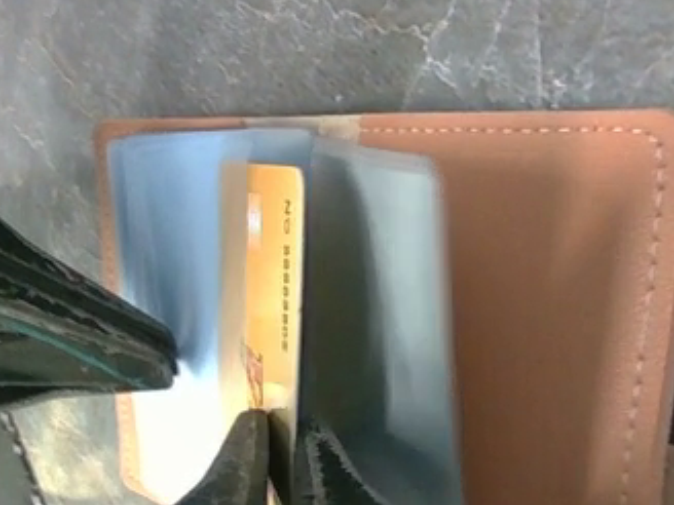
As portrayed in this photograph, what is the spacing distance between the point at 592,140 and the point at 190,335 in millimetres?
108

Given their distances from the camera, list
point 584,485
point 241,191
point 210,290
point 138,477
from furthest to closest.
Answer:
point 138,477
point 210,290
point 241,191
point 584,485

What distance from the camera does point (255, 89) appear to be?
175mm

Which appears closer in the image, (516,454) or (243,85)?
(516,454)

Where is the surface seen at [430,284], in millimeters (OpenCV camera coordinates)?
(14, 5, 124)

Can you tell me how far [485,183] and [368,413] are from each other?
43 mm

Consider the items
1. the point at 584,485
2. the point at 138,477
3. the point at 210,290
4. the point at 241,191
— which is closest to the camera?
the point at 584,485

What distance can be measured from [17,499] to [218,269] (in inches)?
9.08

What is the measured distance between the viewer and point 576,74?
11.4 cm

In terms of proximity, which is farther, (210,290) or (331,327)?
(210,290)

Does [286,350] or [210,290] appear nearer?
[286,350]

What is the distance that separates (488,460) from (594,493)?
0.70 inches

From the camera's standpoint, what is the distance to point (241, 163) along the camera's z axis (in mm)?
157

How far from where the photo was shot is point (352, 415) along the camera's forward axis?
0.455ft

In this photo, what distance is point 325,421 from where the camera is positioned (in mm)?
145

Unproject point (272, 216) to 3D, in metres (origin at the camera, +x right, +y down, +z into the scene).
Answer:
(-0.011, -0.006, 0.134)

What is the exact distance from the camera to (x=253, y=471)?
0.358 ft

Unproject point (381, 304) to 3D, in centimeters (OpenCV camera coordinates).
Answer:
(0.7, 0.9, 13.2)

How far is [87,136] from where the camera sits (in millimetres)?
248

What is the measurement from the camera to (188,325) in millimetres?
186

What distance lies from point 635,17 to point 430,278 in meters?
0.044

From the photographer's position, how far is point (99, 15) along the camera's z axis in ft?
0.769
